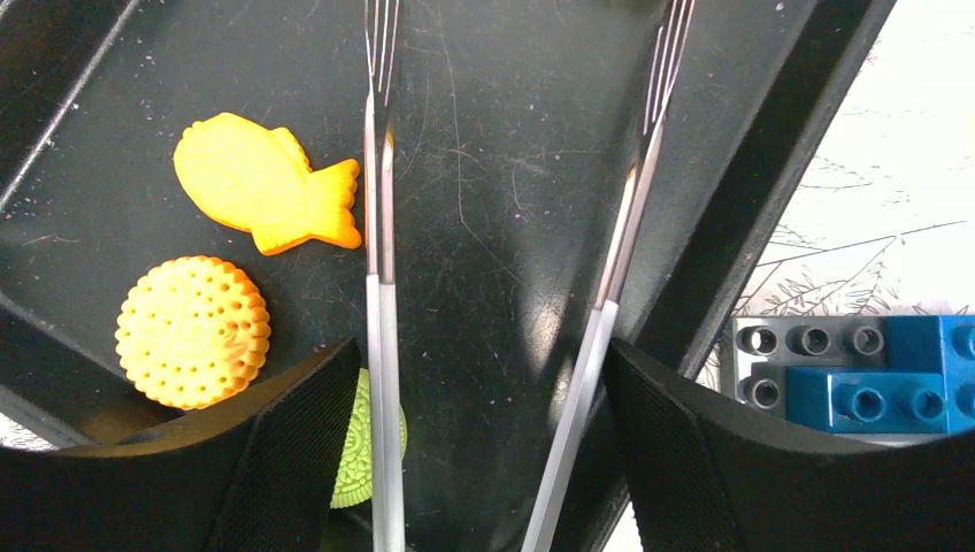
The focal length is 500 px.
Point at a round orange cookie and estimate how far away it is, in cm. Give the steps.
Pixel: (194, 330)
Edge pixels: (121, 362), (264, 301)
Span in the image = sqrt((264 - 121)^2 + (362 - 301)^2) = 155 px
True span: about 4.7 cm
Depth = focal length * true span / span in the image = 500 * 4.7 / 155 = 15.2 cm
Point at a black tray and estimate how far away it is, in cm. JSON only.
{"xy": [120, 69], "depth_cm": 17.3}
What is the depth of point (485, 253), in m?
0.165
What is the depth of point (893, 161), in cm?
16.5
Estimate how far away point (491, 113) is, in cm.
16.9
